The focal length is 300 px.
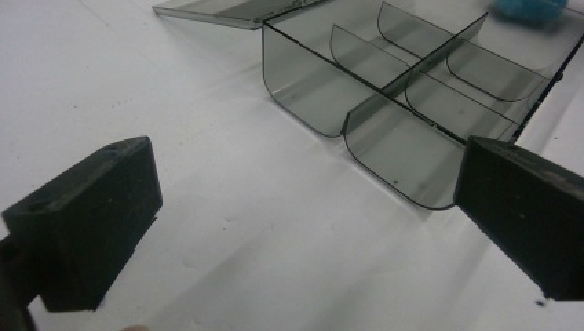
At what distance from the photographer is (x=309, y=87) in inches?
5.91

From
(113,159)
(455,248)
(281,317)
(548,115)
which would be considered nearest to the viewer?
(113,159)

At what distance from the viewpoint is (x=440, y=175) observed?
0.122 metres

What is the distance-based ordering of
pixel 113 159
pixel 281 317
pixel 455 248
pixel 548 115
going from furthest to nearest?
pixel 548 115, pixel 455 248, pixel 281 317, pixel 113 159

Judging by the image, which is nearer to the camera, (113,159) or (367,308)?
(113,159)

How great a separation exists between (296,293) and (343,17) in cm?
17.2

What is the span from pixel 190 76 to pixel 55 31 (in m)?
0.105

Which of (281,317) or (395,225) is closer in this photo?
(281,317)

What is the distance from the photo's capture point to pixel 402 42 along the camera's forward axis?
0.782ft

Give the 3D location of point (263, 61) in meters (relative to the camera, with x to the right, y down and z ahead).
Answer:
(-0.015, -0.057, 0.163)

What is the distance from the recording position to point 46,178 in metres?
0.131

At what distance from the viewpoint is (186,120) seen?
6.37 inches

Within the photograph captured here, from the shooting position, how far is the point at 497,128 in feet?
0.593

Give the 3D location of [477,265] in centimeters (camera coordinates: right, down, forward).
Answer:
(8.0, 4.3, 12.6)

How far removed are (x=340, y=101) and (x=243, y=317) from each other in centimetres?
10.0

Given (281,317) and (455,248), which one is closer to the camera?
(281,317)

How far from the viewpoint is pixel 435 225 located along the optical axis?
0.137m

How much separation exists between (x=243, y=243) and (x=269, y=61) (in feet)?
0.314

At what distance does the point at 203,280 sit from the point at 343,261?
0.183ft

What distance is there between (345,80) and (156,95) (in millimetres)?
109

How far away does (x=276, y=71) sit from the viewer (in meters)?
0.160

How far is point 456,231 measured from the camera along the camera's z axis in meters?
0.136

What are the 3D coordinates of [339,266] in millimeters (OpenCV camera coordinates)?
(20, 41, 121)
